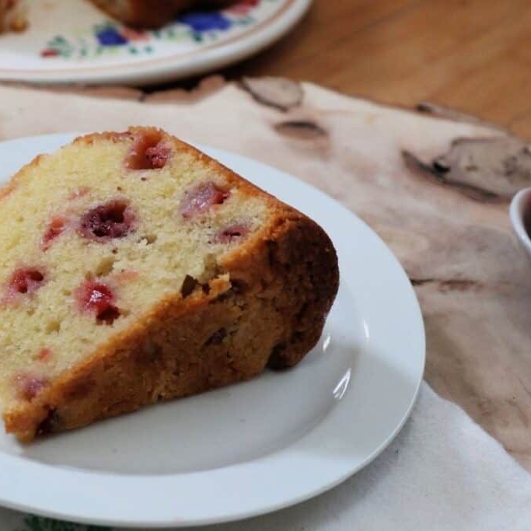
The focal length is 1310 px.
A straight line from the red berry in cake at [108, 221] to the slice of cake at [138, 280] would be 0.029 m long.
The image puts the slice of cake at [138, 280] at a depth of 0.369 m.
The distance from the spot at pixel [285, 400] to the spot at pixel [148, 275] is 0.053 m.
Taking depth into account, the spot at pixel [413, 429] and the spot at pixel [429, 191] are 0.145 m apart.
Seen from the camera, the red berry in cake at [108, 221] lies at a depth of 0.390 m.
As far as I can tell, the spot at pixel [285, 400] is 0.375 m from the camera.
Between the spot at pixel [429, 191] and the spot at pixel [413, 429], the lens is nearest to the spot at pixel [413, 429].
